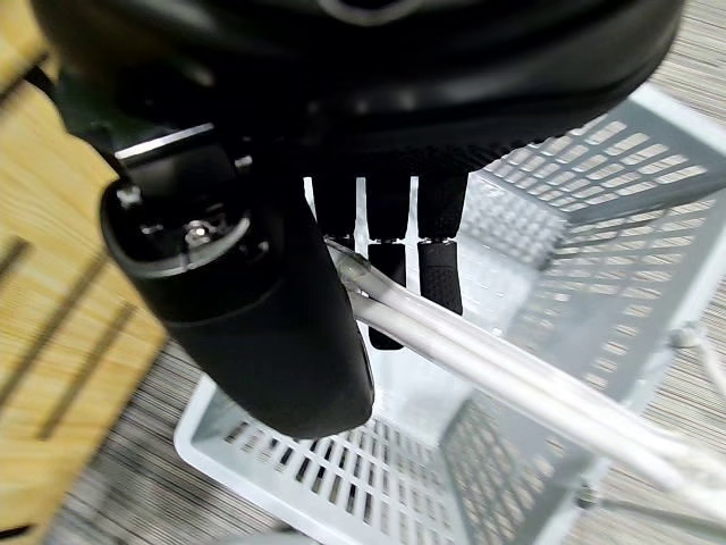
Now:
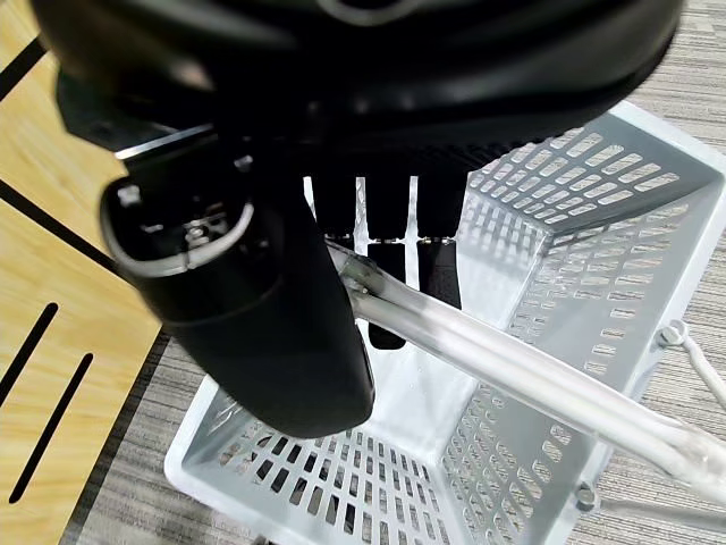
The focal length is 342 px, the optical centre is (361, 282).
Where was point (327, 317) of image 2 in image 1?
on the gripper
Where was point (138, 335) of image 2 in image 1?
hidden
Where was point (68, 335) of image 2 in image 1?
[102, 276]
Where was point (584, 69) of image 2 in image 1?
on the gripper
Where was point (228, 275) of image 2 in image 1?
on the gripper
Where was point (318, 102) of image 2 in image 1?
on the gripper
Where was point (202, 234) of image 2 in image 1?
on the gripper
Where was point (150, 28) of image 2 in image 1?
on the gripper
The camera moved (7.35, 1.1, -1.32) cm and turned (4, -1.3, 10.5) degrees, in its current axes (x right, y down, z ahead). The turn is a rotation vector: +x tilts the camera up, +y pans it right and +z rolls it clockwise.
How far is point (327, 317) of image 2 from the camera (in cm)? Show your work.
Same point in image 1: it moves with the camera, so can't triangulate
Estimated depth ≈ 6.4 cm
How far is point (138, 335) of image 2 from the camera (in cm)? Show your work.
Same point in image 1: hidden, so can't triangulate
Estimated depth ≈ 54.8 cm
